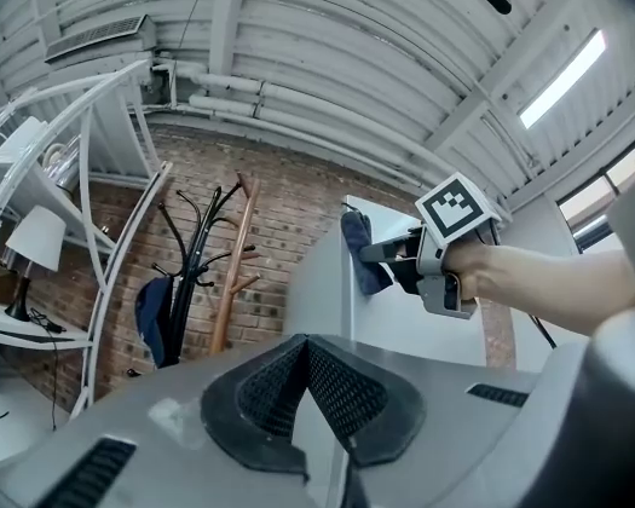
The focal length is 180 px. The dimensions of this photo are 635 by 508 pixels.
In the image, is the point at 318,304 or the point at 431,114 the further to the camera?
the point at 431,114

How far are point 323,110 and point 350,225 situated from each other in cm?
113.3

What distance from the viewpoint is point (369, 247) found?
28.0cm

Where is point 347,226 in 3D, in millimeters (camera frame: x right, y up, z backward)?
(53, 48, -319)

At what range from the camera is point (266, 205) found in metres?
1.043

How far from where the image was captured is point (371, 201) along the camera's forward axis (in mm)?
1429

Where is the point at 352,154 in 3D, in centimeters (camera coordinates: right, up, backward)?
(28.2, 77.5, -131.6)

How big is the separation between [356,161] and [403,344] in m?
1.547

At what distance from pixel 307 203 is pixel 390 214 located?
81.1 centimetres

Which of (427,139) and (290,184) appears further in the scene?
(427,139)

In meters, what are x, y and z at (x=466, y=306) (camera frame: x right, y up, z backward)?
(0.179, -0.064, -0.186)

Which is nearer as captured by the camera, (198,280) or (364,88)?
(198,280)

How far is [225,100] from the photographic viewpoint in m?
0.908

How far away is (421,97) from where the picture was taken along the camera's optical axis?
1.149 m

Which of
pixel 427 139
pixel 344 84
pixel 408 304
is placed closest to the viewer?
pixel 408 304

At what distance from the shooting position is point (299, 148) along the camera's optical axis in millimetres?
1345

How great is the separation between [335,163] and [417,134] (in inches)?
35.86

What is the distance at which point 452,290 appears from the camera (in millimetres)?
195

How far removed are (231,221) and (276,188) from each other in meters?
0.631

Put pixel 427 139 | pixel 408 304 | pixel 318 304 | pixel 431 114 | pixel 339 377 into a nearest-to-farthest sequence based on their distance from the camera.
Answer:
pixel 339 377 < pixel 408 304 < pixel 318 304 < pixel 431 114 < pixel 427 139

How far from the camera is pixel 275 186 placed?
3.672 ft

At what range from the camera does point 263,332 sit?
2.577ft

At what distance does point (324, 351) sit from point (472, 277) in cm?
18.6
